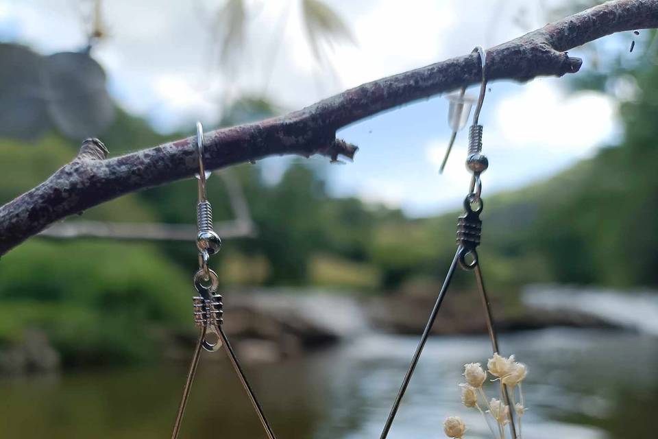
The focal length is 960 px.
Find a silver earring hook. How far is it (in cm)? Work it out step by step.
Location: (463, 108)
Endpoints: (439, 172), (484, 51)
Size in the image = sqrt((484 - 439)**2 + (172 - 51)**2) = 129 px
Physical size ~ 1.8 cm
Depth = focal length * physical size / size in the image = 960 * 1.8 / 129 = 13.4 cm
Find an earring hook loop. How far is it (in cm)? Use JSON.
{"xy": [201, 162], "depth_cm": 10.8}
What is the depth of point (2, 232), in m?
0.105
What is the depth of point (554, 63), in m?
0.116
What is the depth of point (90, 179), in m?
0.106
